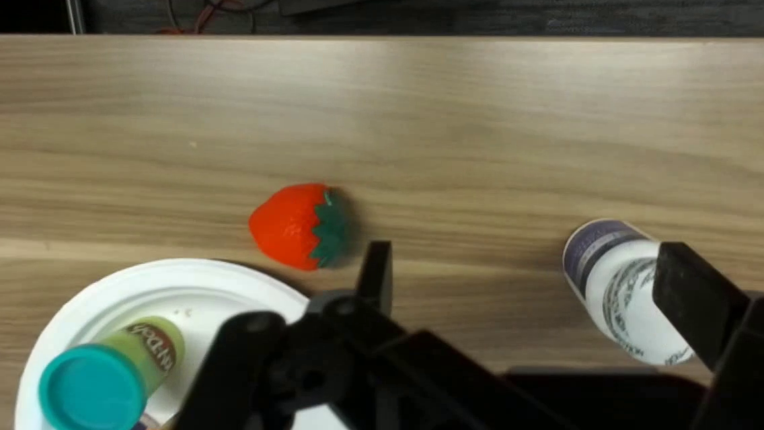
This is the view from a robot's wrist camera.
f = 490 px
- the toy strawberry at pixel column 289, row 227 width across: 1.9 inches
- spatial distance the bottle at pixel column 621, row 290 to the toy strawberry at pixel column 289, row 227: 6.0 inches
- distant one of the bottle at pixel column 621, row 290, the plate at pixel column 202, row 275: The plate
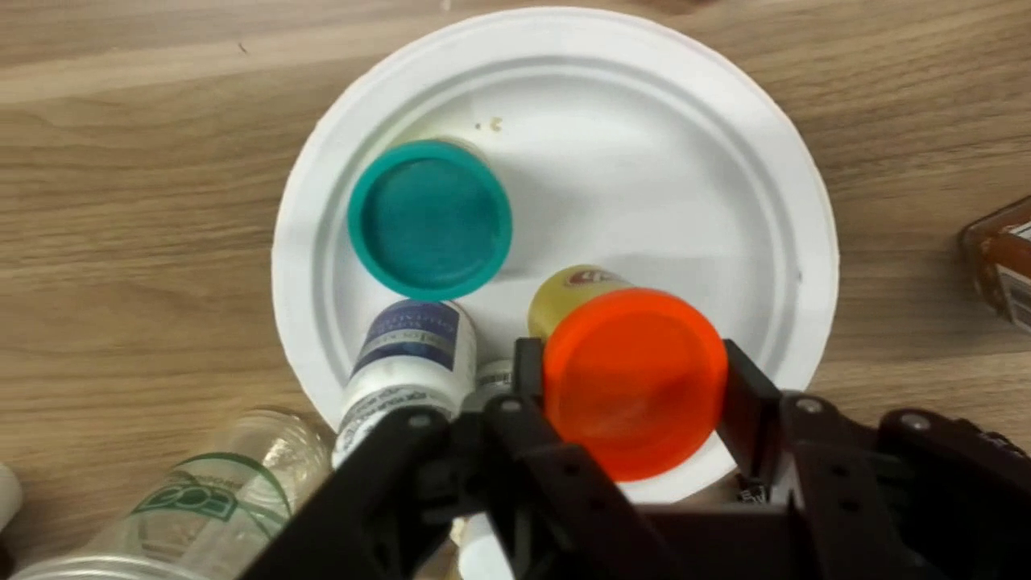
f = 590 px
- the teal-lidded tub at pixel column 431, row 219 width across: 2.0 inches
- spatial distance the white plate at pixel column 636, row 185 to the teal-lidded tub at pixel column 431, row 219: 3.5 inches
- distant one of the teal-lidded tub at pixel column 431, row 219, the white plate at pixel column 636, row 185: The white plate
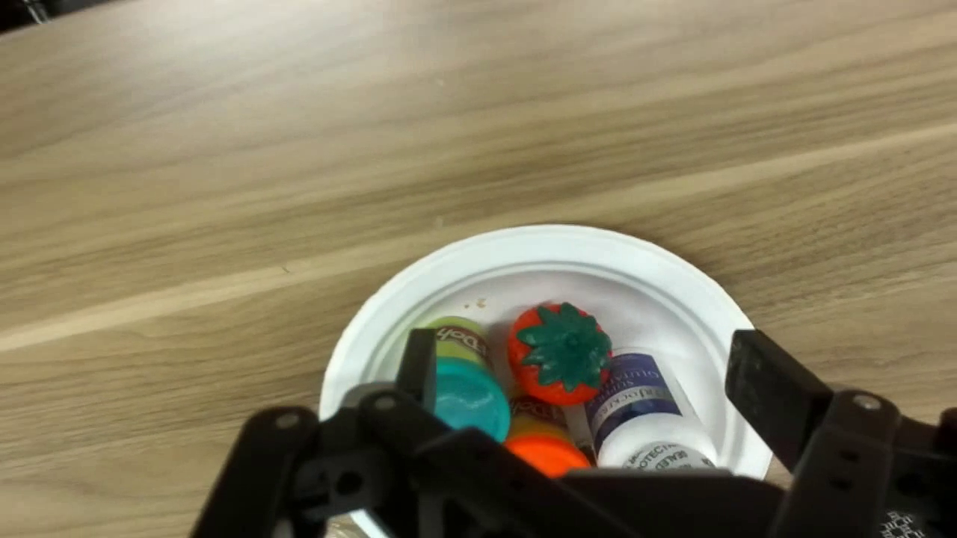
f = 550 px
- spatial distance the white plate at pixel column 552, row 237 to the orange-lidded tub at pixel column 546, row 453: 3.5 inches
